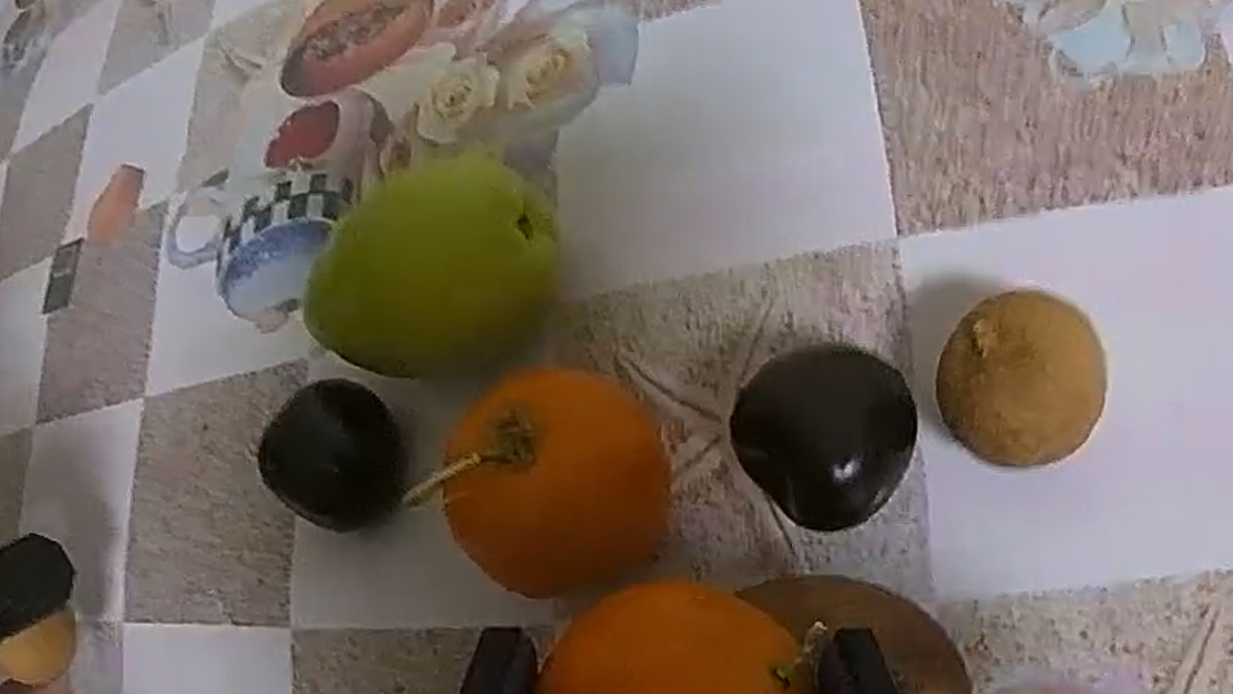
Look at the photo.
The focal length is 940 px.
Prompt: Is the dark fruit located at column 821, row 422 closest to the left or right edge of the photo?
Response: right

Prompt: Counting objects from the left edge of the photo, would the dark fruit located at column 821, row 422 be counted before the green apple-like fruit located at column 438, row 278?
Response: no

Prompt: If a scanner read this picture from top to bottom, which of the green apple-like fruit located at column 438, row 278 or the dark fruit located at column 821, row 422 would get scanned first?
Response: the green apple-like fruit

